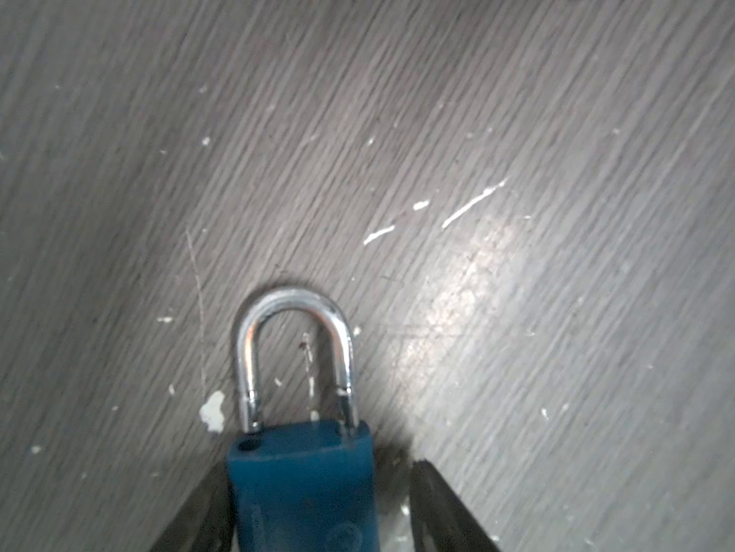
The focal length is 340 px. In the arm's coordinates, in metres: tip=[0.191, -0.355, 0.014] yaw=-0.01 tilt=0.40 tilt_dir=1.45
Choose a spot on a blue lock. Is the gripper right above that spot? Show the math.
Blue lock: at (303, 505)
Going straight down, the gripper lands at: (317, 486)
Offset right in the image ~ -0.004 m
Offset up in the image ~ 0.002 m
Image right, in the arm's axes = (cos(yaw), sin(yaw)) = (cos(-0.01), sin(-0.01)) = (1.000, -0.010)
Image up, in the arm's axes = (-sin(yaw), cos(yaw)) = (0.010, 1.000)
Move = offset right * image right + offset up * image up = -0.004 * (1.000, -0.010) + 0.002 * (0.010, 1.000) = (-0.004, 0.002) m
New position = tip + move = (0.191, -0.355) + (-0.004, 0.002) = (0.187, -0.353) m
Length of the move = sqrt((-0.004)**2 + 0.002**2) = 0.004 m
Lined up (within 0.02 m)? 0.004 < 0.02, so yes
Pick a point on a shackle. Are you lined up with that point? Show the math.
Shackle: at (295, 337)
Going straight down, the gripper lands at: (317, 486)
Offset right in the image ~ -0.005 m
Offset up in the image ~ 0.039 m
Image right, in the arm's axes = (cos(yaw), sin(yaw)) = (cos(-0.01), sin(-0.01)) = (1.000, -0.010)
Image up, in the arm's axes = (-sin(yaw), cos(yaw)) = (0.010, 1.000)
Move = offset right * image right + offset up * image up = -0.005 * (1.000, -0.010) + 0.039 * (0.010, 1.000) = (-0.005, 0.039) m
New position = tip + move = (0.191, -0.355) + (-0.005, 0.039) = (0.186, -0.316) m
Length of the move = sqrt((-0.005)**2 + 0.039**2) = 0.039 m
Lined up (within 0.02 m)? 0.039 >= 0.02, so no
